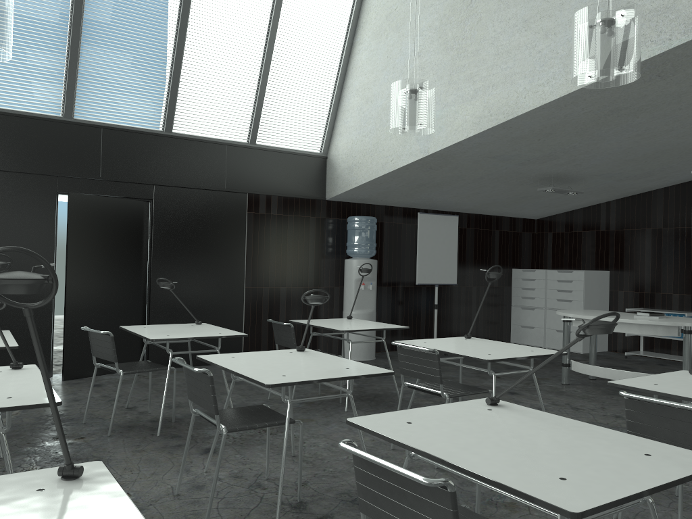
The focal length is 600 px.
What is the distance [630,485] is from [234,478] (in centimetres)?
233

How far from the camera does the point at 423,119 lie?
15.1 feet

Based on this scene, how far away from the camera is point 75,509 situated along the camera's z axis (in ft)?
4.13

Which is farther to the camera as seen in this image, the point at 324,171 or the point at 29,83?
the point at 324,171

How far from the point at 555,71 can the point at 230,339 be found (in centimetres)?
440

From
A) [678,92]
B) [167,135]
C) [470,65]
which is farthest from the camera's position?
[167,135]

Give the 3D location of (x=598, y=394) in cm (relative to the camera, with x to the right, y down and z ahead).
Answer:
(239, 128, 568)

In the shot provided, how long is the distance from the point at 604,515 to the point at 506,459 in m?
0.28

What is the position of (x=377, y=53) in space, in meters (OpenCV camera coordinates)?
(0.36, -2.35, 6.81)

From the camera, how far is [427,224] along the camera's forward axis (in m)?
7.99

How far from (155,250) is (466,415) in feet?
16.4

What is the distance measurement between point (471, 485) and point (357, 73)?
5199 mm

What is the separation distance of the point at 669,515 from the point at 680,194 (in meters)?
6.07

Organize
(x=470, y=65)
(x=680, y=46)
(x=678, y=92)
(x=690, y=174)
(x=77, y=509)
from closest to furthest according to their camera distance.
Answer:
(x=77, y=509) < (x=680, y=46) < (x=678, y=92) < (x=470, y=65) < (x=690, y=174)

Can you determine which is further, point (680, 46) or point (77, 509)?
point (680, 46)

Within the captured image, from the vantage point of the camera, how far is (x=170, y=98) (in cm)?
638

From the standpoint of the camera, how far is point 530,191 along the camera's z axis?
7816 mm

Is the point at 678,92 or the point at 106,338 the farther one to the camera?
the point at 678,92

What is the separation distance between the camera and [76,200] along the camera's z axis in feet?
19.0

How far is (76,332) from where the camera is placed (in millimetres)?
5805

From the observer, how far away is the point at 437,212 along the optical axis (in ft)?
28.2

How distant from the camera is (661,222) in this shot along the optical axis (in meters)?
8.05

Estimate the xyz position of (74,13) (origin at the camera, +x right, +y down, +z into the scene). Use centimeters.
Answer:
(-257, -233, 568)
